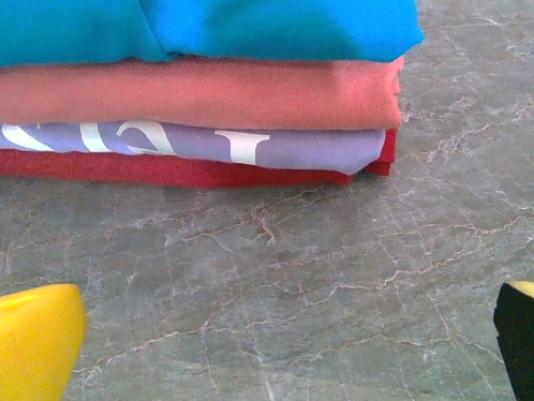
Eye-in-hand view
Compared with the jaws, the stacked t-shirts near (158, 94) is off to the left.
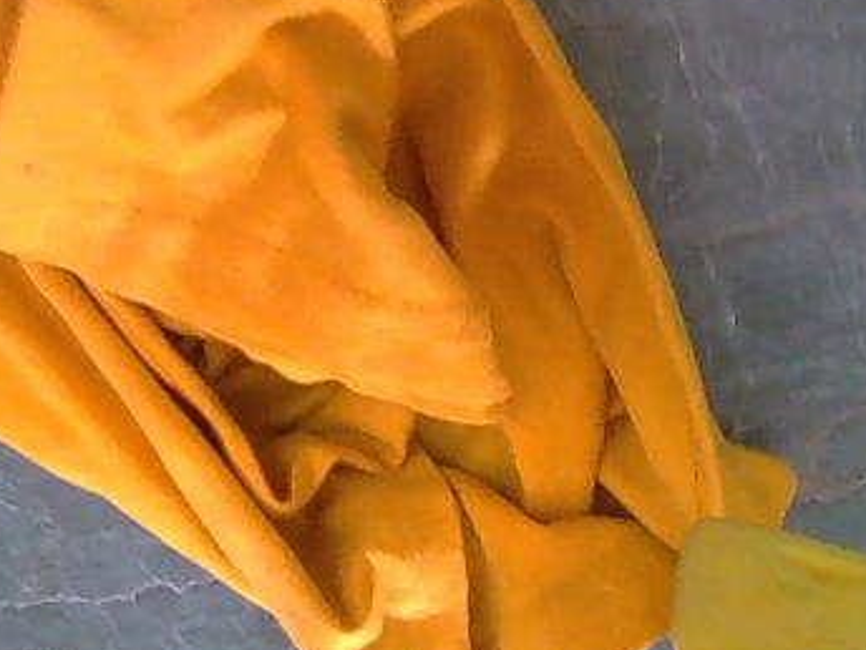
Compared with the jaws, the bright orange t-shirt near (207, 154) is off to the left.
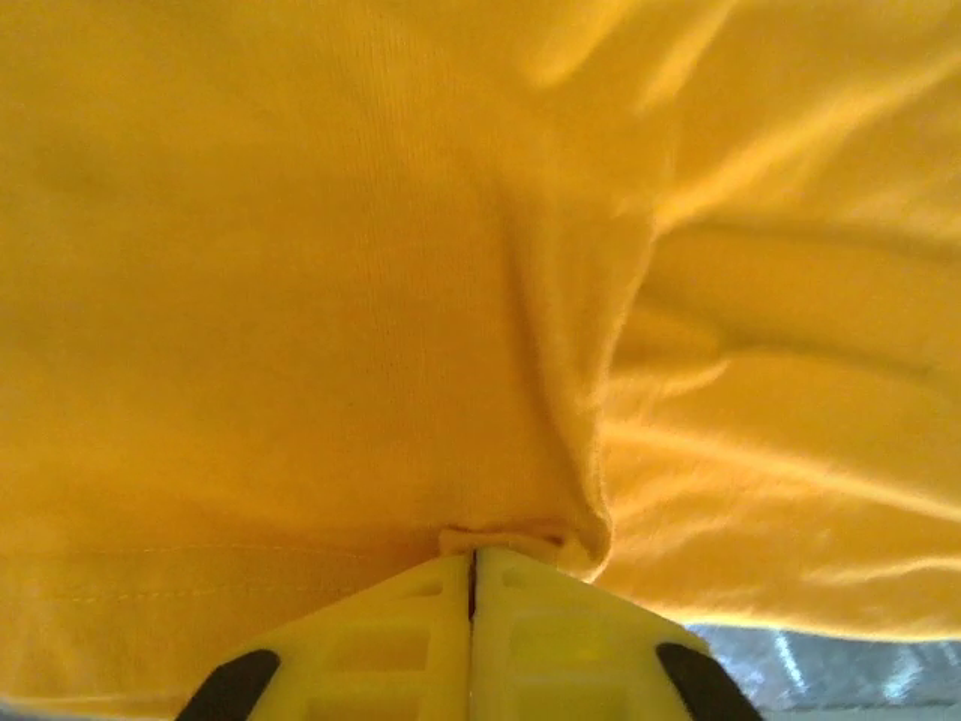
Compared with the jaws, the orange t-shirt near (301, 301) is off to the left.
